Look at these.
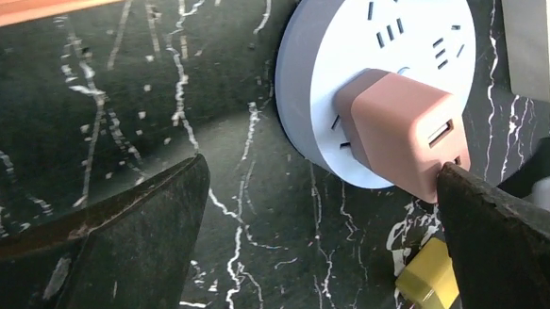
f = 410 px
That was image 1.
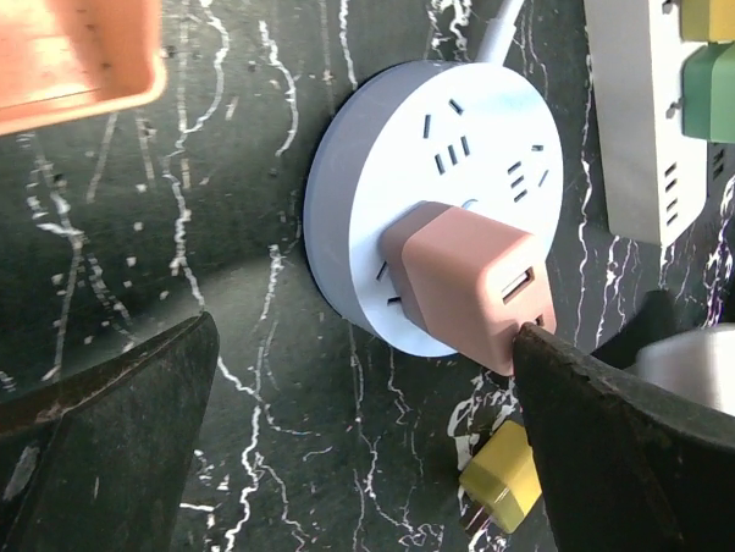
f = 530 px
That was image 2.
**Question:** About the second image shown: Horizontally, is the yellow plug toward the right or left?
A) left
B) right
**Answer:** B) right

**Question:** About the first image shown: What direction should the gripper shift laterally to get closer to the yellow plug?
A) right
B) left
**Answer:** A) right

